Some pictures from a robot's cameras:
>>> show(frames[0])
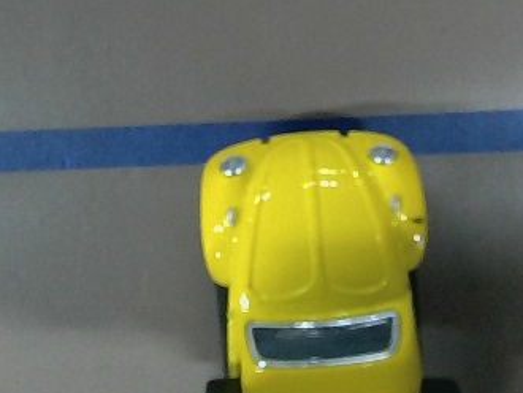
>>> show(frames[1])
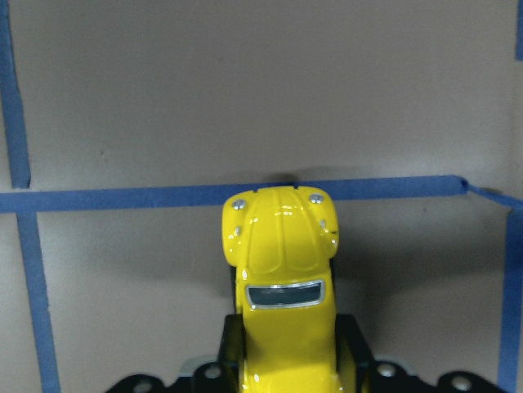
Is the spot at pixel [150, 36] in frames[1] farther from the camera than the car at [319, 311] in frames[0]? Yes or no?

Yes

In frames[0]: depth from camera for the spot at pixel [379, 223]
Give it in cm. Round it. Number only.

15

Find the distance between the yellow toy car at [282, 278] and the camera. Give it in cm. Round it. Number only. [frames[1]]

15

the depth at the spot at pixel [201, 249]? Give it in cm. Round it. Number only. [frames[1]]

19

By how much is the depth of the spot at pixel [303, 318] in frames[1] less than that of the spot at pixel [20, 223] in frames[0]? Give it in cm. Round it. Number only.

4

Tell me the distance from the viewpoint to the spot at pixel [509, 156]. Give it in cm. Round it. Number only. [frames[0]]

18

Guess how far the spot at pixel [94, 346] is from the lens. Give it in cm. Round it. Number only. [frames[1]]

20

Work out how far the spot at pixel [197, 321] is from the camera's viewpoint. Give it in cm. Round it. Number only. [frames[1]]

20

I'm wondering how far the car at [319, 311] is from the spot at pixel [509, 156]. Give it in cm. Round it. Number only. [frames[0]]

7

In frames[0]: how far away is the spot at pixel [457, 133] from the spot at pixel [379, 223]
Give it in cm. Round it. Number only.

4

